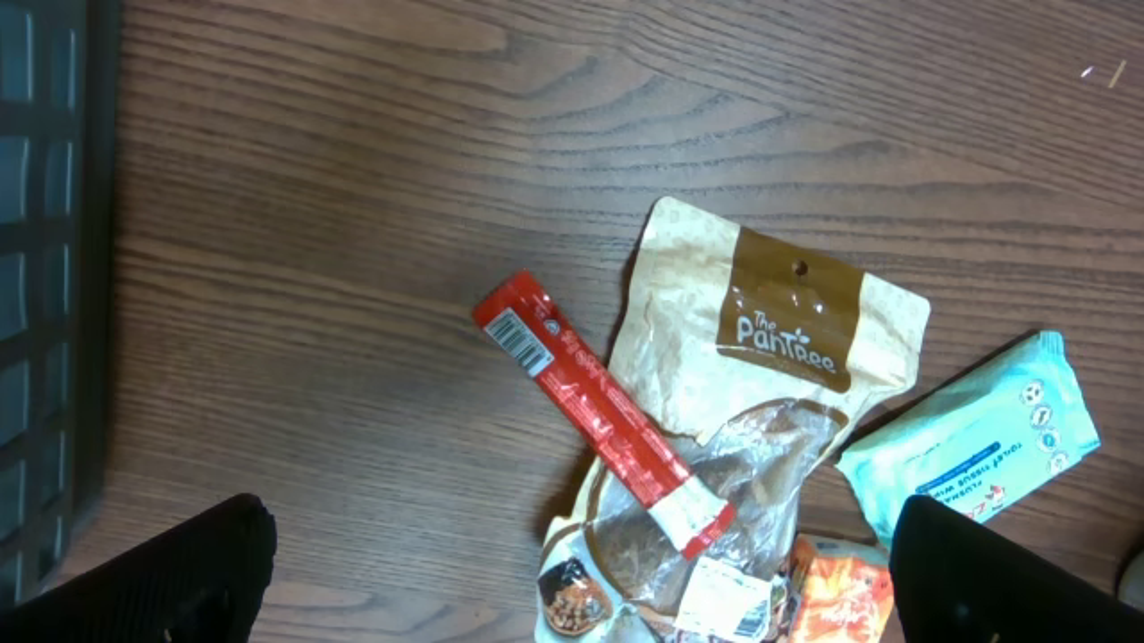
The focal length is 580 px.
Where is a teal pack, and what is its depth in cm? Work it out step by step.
Pixel: (998, 431)
Edge pixels: (864, 511), (1078, 388)
Apparent size = sqrt((1078 - 864)**2 + (511 - 388)**2) = 247 px
Real size ~ 12.6 cm
Depth = focal length * real size / apparent size = 580 * 12.6 / 247 = 29.6 cm
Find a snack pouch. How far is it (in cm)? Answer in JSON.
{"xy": [769, 342], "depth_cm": 26.5}
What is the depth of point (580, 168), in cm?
26.2
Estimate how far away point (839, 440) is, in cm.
28.8
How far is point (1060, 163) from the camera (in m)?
0.287
